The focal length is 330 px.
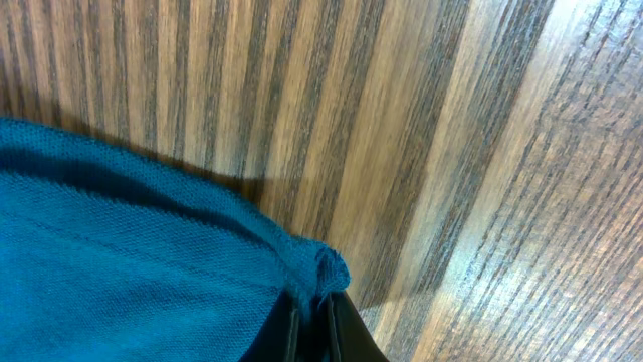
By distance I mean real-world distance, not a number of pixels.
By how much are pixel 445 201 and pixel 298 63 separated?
0.161ft

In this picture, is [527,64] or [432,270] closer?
[527,64]

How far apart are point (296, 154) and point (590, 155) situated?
2.70 inches

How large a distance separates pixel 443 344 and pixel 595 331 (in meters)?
0.041

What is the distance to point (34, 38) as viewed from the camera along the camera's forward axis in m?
0.078

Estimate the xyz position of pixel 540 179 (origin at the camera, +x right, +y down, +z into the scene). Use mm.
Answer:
(53, 0, 78)

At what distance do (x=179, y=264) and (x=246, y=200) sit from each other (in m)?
0.030

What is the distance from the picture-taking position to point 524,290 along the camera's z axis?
0.089 m

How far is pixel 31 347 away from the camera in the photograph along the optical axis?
0.389ft

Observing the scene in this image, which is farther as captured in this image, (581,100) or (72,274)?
(72,274)

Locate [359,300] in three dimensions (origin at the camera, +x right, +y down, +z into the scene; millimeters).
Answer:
(12, 36, 96)

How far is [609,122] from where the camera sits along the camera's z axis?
0.234 ft

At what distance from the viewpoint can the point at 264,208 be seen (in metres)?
0.088

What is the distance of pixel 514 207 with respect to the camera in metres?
0.081

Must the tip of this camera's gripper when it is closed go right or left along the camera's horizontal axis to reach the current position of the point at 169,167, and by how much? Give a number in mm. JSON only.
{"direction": "left", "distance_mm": 39}

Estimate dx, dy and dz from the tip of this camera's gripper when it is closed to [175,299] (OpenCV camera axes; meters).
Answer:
(-0.044, 0.002, 0.005)

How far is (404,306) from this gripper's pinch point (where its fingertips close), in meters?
0.025

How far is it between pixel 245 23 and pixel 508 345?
11.4cm

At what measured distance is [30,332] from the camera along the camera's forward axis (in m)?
0.115

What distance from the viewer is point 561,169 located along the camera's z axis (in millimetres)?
76

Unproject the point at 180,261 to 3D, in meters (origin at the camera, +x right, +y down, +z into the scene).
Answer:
(-0.040, 0.024, 0.095)

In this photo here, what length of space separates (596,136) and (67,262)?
0.146m

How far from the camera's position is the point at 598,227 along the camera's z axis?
0.264 feet

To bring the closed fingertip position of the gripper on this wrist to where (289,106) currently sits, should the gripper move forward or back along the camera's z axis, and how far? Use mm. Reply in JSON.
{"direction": "back", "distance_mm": 17}
